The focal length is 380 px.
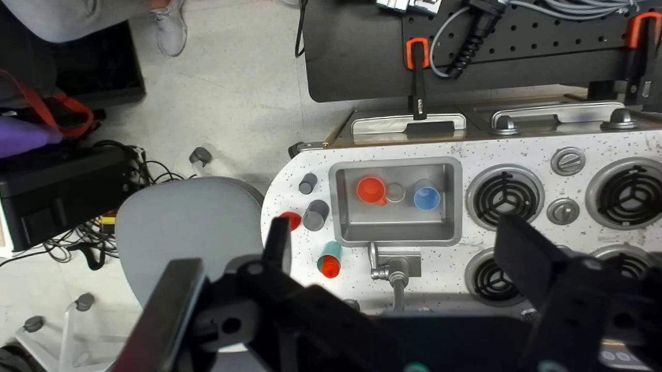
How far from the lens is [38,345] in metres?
1.927

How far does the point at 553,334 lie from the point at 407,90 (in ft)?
1.772

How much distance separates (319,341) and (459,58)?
1.737 feet

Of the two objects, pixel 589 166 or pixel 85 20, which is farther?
pixel 85 20

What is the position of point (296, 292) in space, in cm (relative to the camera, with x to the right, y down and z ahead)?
(-1.0, 3.0, 10.7)

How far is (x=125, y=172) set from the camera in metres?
1.511

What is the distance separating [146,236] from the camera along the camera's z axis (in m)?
1.049

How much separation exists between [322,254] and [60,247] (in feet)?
5.281

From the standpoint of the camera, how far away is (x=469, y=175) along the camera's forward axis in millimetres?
713

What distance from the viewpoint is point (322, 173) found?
0.765 metres

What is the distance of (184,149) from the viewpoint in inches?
60.24

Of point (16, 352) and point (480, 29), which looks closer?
point (480, 29)

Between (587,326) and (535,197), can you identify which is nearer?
(587,326)

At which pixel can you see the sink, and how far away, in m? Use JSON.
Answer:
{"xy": [414, 231], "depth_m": 0.821}

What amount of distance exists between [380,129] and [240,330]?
0.780 metres

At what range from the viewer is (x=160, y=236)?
1040 mm

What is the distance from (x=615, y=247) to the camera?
0.699m

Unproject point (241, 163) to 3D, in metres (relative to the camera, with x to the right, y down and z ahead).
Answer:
(-0.354, -0.091, 1.508)
